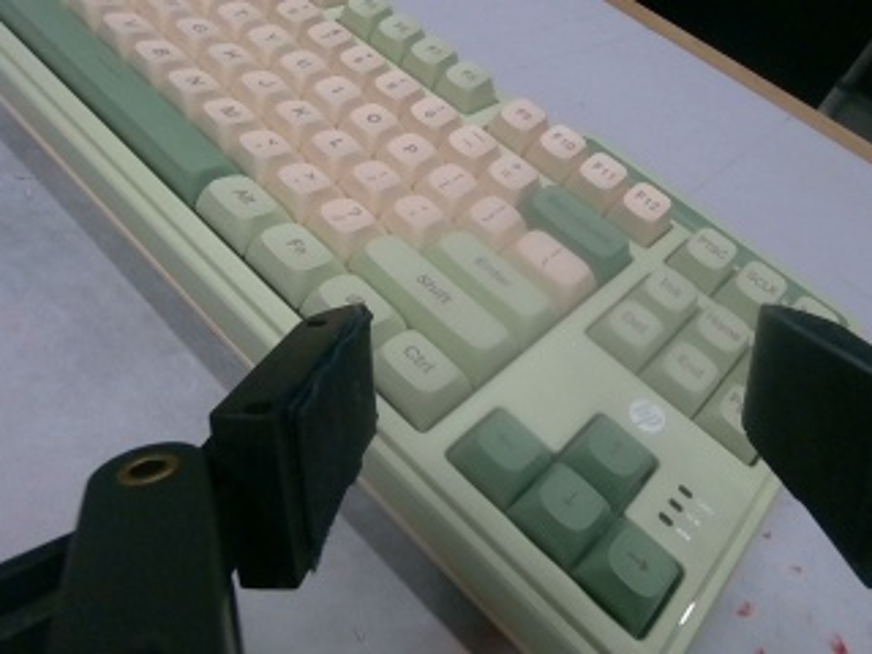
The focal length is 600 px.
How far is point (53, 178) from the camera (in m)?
0.185
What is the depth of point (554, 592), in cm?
12.4
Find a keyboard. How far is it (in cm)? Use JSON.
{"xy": [312, 156], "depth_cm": 18.6}
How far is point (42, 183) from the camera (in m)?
0.183
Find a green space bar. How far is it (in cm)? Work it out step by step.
Pixel: (118, 96)
Endpoints: (92, 111), (132, 70)
Apparent size = √((132 − 92)² + (111 − 70)²) = 57 px
True size ≈ 1.8 cm
Depth = focal length × true size ÷ apparent size = 600 × 1.8 ÷ 57 = 18.9 cm
